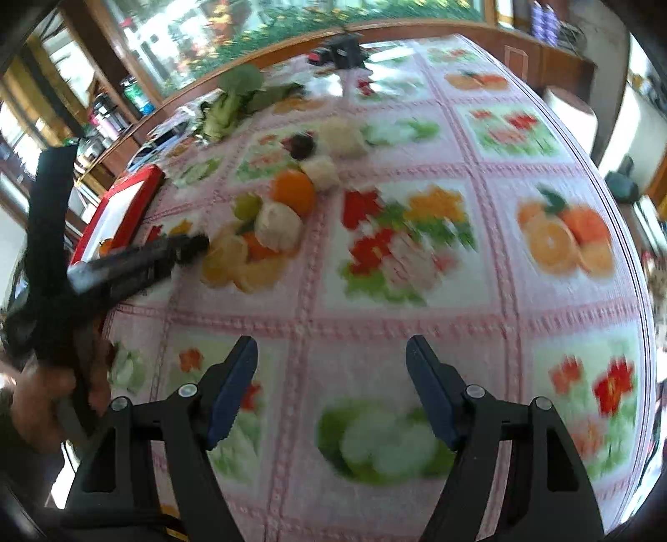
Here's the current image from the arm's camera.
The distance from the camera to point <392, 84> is 27 centimetres.
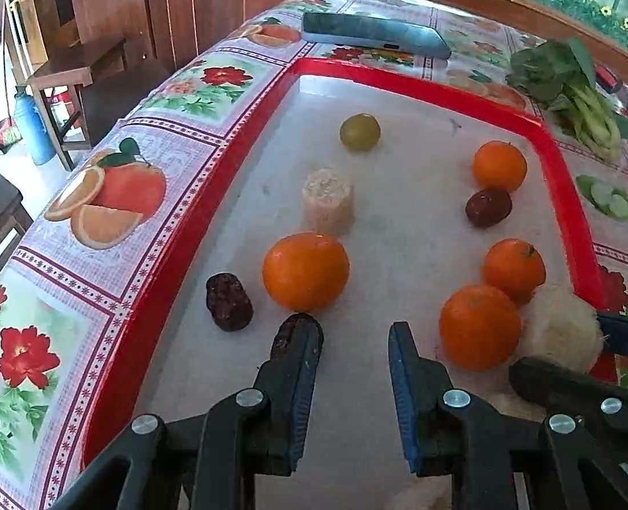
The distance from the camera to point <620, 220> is 21 centimetres.
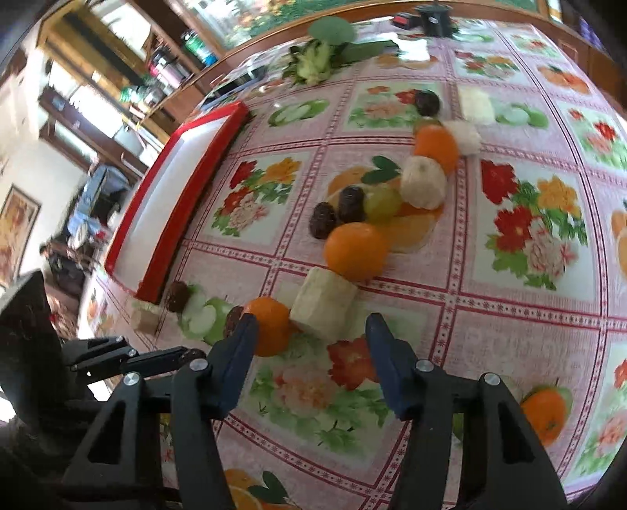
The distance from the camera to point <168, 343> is 20 centimetres.
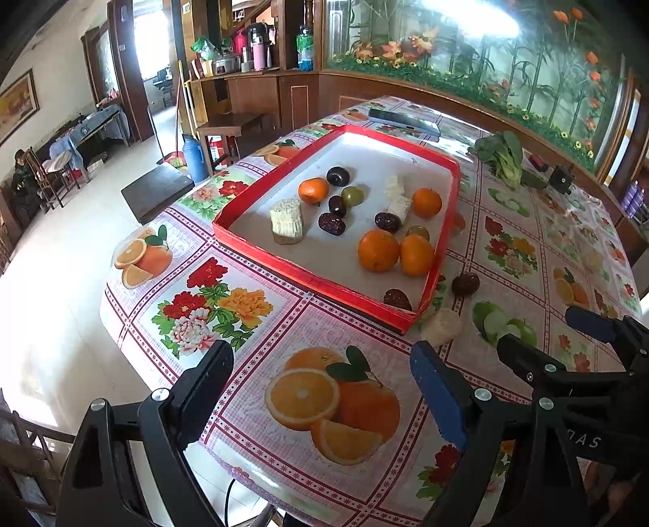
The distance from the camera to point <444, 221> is 26 centimetres.
